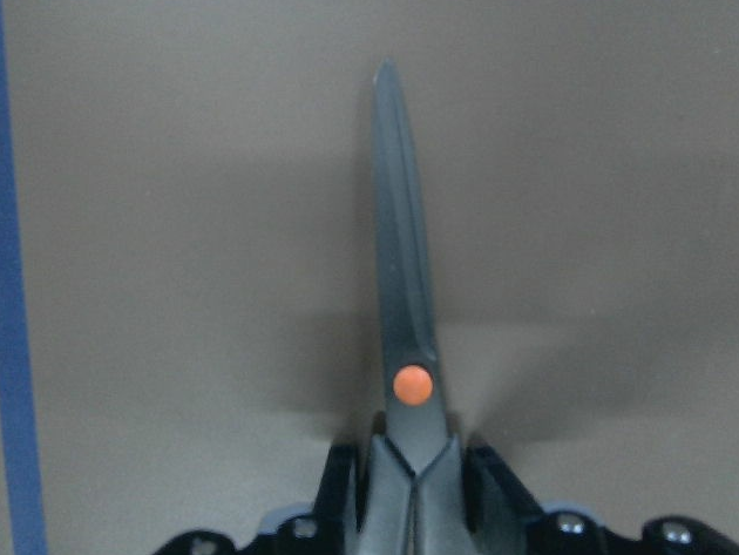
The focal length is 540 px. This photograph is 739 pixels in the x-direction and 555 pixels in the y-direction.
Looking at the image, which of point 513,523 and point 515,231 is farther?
point 515,231

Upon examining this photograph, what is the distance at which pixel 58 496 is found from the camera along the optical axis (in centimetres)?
15.7

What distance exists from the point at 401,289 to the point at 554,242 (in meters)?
0.042

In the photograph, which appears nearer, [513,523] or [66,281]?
[513,523]

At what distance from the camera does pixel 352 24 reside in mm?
136

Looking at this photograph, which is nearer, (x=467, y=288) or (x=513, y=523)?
(x=513, y=523)

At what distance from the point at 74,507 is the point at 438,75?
15.7cm

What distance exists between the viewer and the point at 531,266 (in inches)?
5.63

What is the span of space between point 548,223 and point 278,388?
3.33 inches

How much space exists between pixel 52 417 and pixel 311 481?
75 millimetres

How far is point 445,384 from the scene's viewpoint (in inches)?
5.84

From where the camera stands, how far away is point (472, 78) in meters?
0.137

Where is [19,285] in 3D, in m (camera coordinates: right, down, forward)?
(-0.095, 0.002, 0.148)

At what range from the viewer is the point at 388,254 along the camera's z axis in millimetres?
140

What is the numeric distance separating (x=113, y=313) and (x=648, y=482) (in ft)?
0.507

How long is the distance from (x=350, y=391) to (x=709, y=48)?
0.126m

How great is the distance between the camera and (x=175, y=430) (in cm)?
15.2

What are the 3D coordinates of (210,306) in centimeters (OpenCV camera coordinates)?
(-4.3, 0.8, 14.7)

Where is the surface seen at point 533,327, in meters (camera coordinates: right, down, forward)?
(0.044, 0.013, 0.145)

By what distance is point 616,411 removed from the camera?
5.83 inches

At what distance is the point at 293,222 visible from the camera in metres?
0.143
